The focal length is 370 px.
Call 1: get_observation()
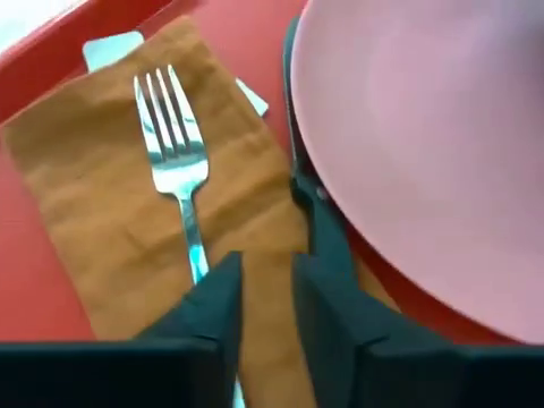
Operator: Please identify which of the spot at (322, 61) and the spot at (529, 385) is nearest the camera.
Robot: the spot at (529, 385)
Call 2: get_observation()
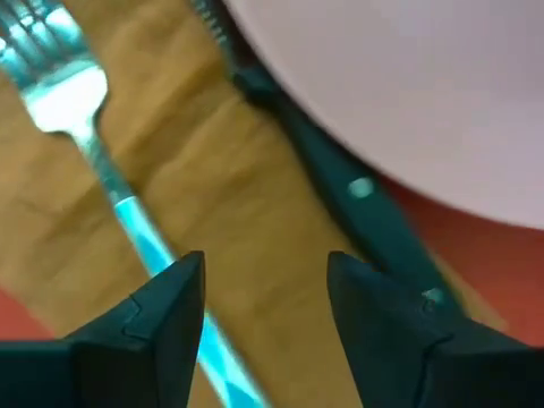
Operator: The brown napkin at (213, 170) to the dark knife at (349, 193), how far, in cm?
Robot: approx. 4.3 centimeters
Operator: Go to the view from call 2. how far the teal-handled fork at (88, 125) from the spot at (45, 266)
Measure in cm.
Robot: approx. 5.3 centimeters
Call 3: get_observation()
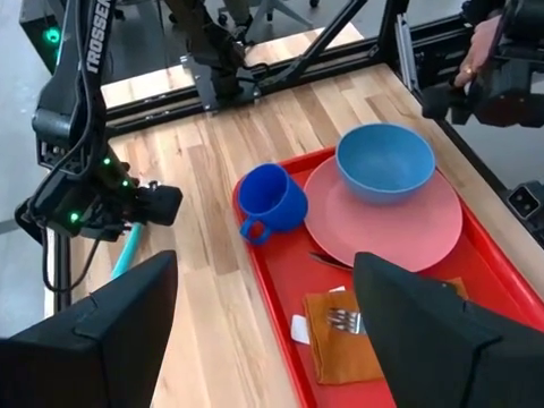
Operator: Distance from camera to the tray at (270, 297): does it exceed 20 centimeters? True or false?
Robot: true
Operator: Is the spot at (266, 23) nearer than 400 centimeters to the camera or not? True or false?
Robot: true
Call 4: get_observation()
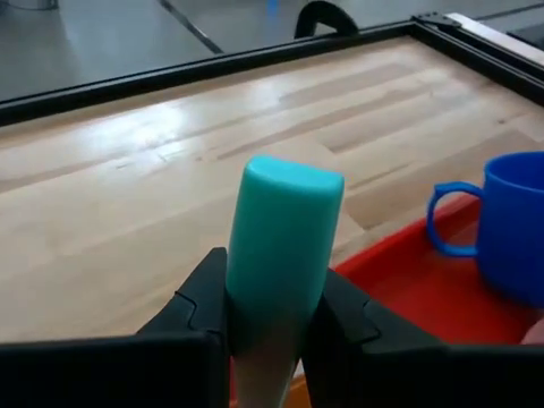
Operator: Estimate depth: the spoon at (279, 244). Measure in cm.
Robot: approx. 7.0 centimeters
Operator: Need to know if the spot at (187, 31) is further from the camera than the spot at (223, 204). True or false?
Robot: true
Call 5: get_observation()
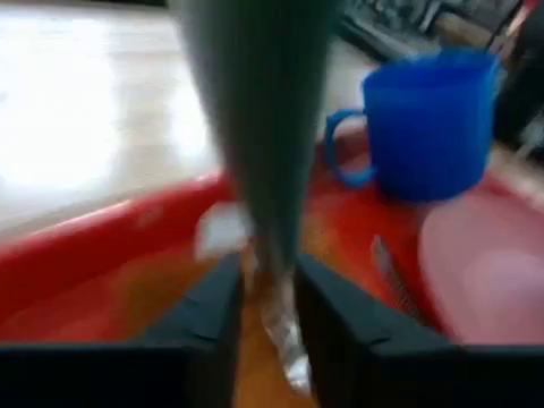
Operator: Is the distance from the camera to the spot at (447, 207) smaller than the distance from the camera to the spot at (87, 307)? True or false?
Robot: false
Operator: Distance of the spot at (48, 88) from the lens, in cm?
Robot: approx. 26.5 centimeters
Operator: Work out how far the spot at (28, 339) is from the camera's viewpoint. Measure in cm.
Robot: approx. 13.6 centimeters
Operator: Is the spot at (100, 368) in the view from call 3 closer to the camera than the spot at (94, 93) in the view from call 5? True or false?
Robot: true
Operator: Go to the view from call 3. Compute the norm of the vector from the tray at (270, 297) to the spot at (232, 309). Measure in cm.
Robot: approx. 6.1 centimeters
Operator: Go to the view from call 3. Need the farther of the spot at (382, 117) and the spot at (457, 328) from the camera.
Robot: the spot at (382, 117)
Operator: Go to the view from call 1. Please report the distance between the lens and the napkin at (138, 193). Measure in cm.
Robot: approx. 17.3 centimeters
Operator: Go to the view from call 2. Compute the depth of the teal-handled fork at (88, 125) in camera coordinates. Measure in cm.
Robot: approx. 11.4 centimeters
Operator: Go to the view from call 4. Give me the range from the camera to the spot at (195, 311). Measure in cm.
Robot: approx. 6.8 centimeters
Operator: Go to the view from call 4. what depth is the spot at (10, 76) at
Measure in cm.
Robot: approx. 167.0 centimeters
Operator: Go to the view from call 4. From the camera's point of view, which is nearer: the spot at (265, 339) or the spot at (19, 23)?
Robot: the spot at (265, 339)
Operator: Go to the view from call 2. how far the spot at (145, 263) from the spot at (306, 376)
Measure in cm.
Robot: approx. 7.0 centimeters
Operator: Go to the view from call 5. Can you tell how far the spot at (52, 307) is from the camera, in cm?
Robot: approx. 14.8 centimeters
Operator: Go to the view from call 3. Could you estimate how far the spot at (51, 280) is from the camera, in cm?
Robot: approx. 57.3 centimeters
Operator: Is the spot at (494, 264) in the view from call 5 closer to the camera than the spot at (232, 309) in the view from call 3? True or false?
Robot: true
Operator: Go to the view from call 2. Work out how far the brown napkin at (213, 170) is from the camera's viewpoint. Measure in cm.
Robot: approx. 11.8 centimeters
